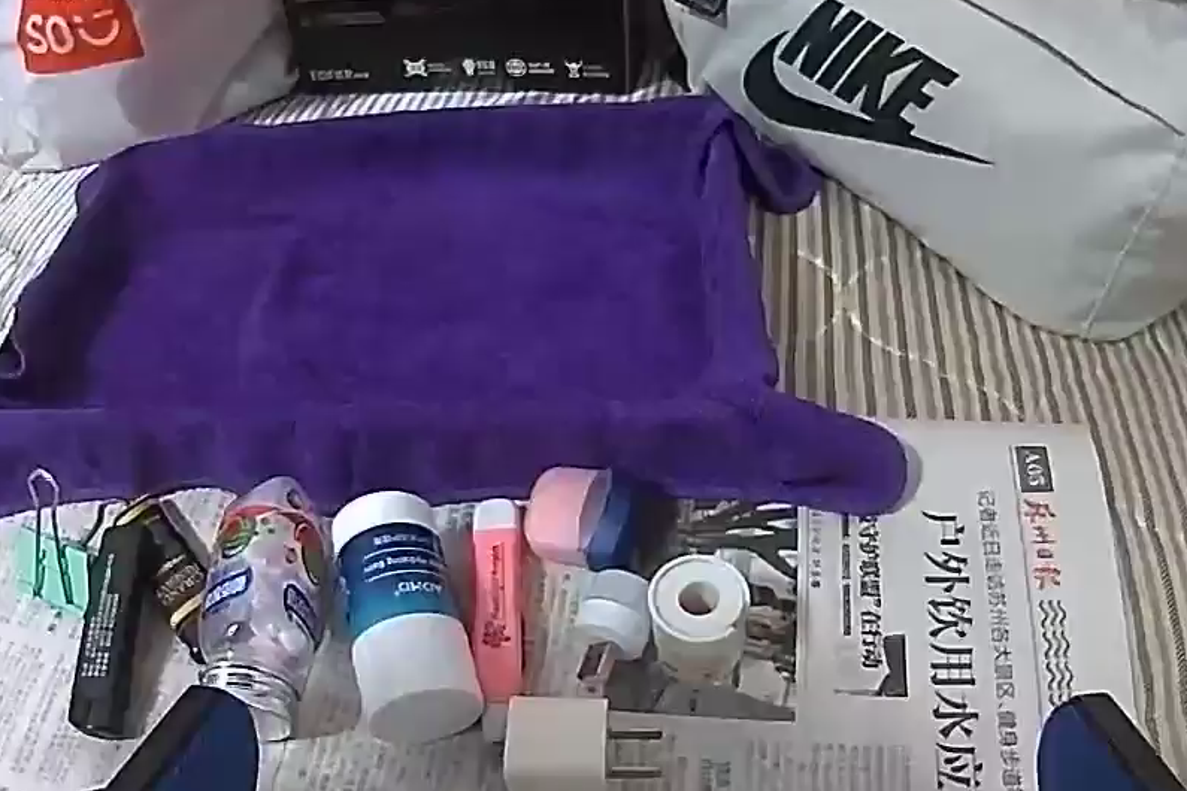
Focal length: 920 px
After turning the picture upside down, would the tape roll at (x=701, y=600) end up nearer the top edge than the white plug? no
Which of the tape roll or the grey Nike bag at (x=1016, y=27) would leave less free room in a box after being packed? the grey Nike bag
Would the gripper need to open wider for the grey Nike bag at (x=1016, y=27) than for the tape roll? yes
